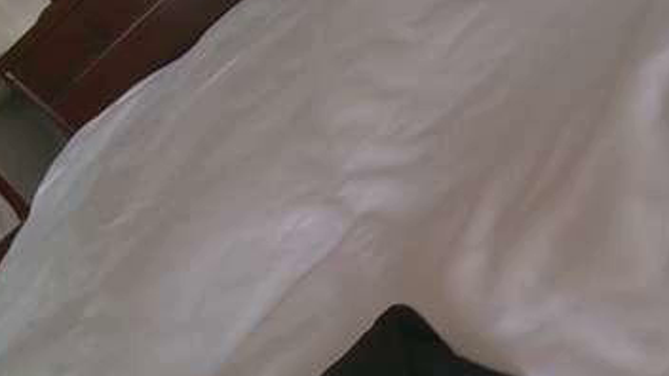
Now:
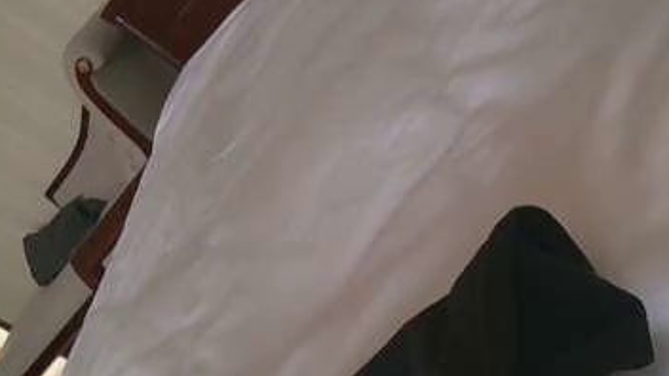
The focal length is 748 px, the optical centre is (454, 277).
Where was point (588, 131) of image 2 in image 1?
[459, 247]
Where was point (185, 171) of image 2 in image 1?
[66, 239]
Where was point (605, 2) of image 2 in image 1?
[485, 137]
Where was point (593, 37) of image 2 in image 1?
[473, 165]
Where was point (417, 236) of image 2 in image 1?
[298, 325]
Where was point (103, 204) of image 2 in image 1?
out of view
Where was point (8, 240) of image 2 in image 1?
out of view
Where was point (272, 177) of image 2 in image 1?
[160, 255]
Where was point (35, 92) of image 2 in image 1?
out of view
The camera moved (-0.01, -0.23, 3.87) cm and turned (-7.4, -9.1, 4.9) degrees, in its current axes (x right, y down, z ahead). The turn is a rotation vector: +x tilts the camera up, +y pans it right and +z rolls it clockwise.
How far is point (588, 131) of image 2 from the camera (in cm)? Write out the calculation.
Same point in image 1: (459, 247)
Lens distortion: small
With the camera's turn undone = (459, 247) rotated by (7.4, 9.1, -4.9) degrees = (573, 143)
Parallax in x = 573 - 588 = -15 px
Pixels from centre = 573 - 454 = 119 px
Depth = (focal length * move right - pixels from centre * move ahead) / parallax = (748 * (-0.01) - 119 * 3.87) / (-15) = (-7.48 - 460.53) / (-15) = -468.01 / (-15) = 31.2 cm
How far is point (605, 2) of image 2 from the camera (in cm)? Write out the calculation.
Same point in image 1: (485, 137)
Lens distortion: small
With the camera's turn undone = (485, 137) rotated by (7.4, 9.1, -4.9) degrees = (592, 23)
Parallax in y = 23 - 2 = 21 px
Pixels from centre = 23 - 277 = -254 px
Depth = (focal length * move down - pixels from centre * move ahead) / parallax = (748 * (-0.23) - (-254) * 3.87) / 21 = (-172.04 - (-982.98)) / 21 = 810.94 / 21 = 38.6 cm
